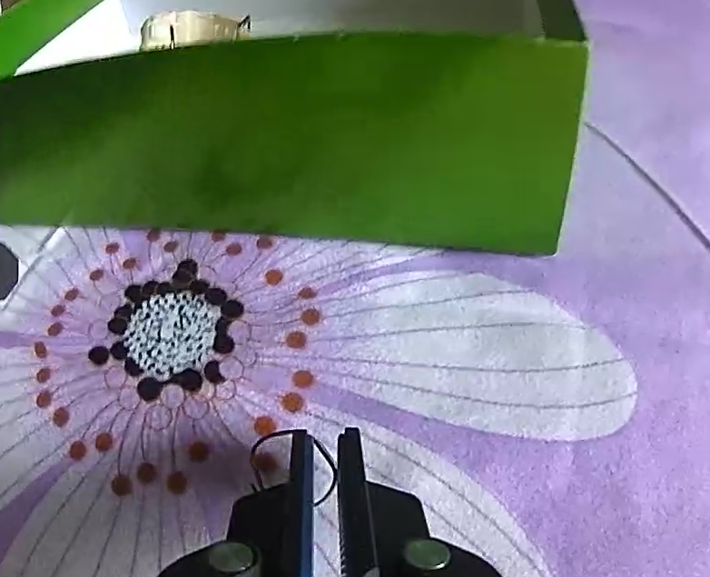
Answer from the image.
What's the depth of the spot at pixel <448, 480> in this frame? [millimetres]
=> The z-distance from the camera to the spot at pixel <448, 480> is 129 mm.
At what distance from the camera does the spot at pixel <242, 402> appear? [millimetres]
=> The spot at pixel <242, 402> has a depth from the camera of 149 mm.
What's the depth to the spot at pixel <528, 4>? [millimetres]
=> The distance from the camera to the spot at pixel <528, 4> is 261 mm.
